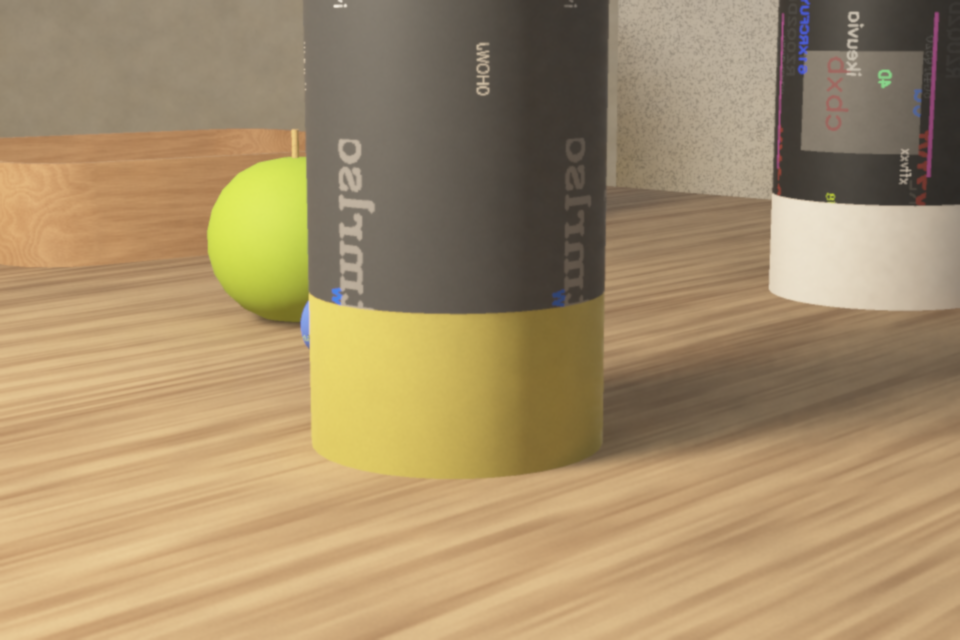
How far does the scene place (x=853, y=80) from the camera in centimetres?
59.6

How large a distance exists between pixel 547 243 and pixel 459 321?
2.8 centimetres

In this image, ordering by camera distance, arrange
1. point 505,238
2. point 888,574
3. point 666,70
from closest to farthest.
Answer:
point 888,574 < point 505,238 < point 666,70

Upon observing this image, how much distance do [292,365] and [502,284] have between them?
0.498ft

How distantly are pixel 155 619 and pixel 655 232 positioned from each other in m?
0.580

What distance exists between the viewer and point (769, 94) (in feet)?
4.101

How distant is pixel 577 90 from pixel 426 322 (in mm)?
66

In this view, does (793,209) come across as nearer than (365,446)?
No

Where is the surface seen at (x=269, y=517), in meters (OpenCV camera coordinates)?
(-0.046, 0.043, 0.349)

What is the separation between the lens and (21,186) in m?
0.711

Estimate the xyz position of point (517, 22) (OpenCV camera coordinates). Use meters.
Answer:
(0.009, -0.068, 0.362)

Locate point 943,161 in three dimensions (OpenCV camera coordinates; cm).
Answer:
(17.5, -6.0, 59.7)

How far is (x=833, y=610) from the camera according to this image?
0.293m

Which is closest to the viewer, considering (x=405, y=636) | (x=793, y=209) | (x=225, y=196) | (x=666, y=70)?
(x=405, y=636)

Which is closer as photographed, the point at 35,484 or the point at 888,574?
the point at 888,574

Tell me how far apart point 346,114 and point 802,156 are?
0.290 m

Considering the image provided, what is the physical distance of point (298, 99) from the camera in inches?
133.23

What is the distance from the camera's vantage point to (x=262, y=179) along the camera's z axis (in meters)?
0.558

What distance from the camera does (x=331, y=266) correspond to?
0.384 metres

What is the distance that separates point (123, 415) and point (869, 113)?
0.308 metres

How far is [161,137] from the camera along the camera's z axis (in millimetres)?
932

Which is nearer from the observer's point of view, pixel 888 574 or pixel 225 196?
pixel 888 574

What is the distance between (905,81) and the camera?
1.937ft
